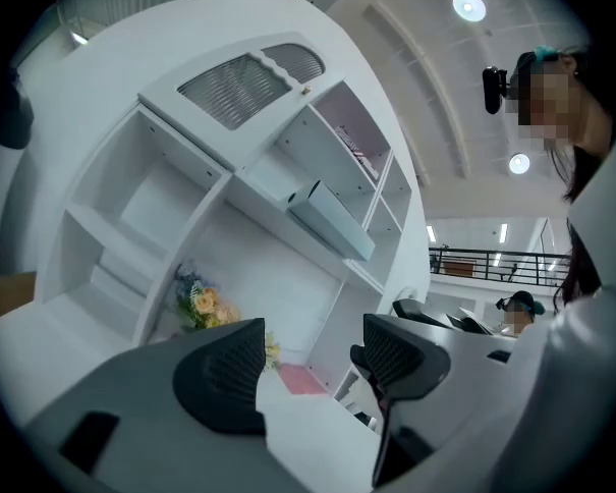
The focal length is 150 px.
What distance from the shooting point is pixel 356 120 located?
23.61 inches

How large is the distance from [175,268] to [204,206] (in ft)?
0.629

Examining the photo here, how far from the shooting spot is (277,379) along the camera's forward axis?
0.482m

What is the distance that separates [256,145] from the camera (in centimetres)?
29.1

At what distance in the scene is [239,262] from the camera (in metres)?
0.533

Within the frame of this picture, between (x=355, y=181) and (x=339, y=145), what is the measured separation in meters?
0.167

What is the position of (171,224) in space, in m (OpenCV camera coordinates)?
(-0.428, -0.068, 0.391)

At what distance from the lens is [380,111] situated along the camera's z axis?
1055mm

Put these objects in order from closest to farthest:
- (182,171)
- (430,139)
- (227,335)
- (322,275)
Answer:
(227,335) → (182,171) → (322,275) → (430,139)

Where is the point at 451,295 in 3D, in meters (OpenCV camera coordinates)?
(3.395, 1.186, 2.748)

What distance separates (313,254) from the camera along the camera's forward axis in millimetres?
580

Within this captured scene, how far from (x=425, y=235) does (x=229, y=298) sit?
2150 millimetres

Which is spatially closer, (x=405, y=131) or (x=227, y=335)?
(x=227, y=335)

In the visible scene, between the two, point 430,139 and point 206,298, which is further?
point 430,139

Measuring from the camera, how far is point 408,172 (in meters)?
1.354

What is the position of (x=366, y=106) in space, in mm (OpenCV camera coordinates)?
(262, -643, 531)

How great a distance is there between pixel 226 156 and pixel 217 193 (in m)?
0.076

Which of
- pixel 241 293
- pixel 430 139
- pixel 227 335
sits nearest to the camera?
pixel 227 335

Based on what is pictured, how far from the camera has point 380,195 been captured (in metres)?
0.580

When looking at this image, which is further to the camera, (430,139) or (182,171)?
(430,139)

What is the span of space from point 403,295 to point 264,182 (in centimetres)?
146.1

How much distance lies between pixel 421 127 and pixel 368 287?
5365mm

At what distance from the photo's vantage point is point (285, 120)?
323mm
